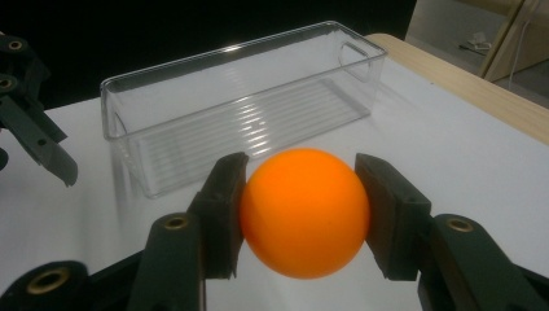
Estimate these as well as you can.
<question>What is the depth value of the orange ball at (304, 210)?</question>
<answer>That's 64 mm.</answer>
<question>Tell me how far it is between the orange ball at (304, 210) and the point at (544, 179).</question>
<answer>~293 mm</answer>
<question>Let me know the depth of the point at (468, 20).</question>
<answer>Close to 2102 mm.</answer>
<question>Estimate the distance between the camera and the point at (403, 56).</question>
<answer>I'd say 448 mm.</answer>
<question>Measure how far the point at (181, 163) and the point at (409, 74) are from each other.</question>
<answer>Close to 313 mm.</answer>
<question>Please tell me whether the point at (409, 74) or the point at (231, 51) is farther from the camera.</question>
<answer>The point at (409, 74).</answer>
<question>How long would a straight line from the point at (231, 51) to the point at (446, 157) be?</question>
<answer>It comes to 239 mm.</answer>
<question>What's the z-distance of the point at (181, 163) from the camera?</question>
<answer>Roughly 251 mm.</answer>
